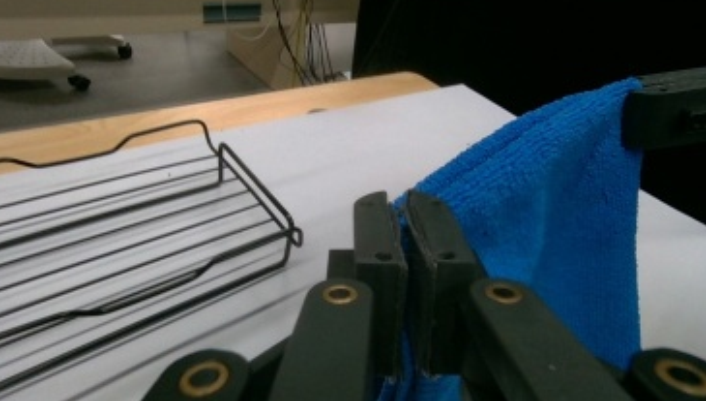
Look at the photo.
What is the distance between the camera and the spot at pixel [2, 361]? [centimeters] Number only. 22.5
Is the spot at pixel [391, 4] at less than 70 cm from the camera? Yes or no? no
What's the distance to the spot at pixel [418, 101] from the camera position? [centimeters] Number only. 59.2
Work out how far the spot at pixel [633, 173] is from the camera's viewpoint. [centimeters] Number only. 16.8
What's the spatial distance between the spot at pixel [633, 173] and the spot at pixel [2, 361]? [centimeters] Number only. 32.3
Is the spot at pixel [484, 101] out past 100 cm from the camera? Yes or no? no
